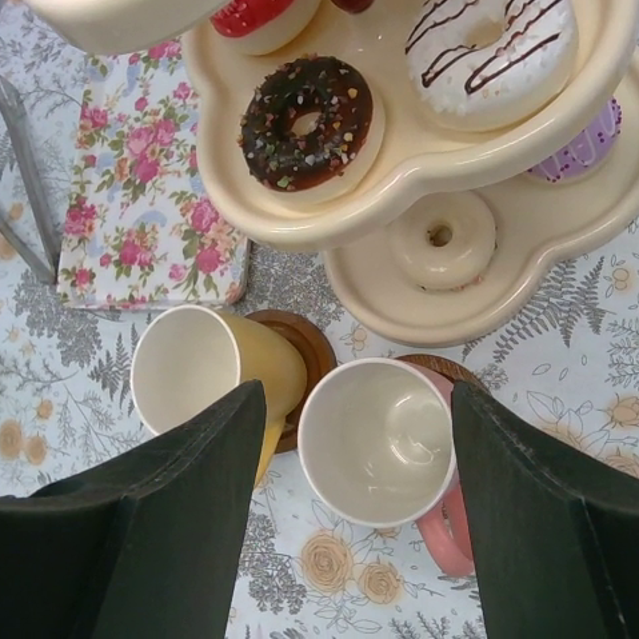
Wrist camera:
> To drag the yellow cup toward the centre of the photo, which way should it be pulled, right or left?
right
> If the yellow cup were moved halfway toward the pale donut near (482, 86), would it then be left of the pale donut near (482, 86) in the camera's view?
yes
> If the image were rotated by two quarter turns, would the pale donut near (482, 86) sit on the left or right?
left
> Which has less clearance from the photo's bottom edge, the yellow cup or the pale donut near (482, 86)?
the yellow cup
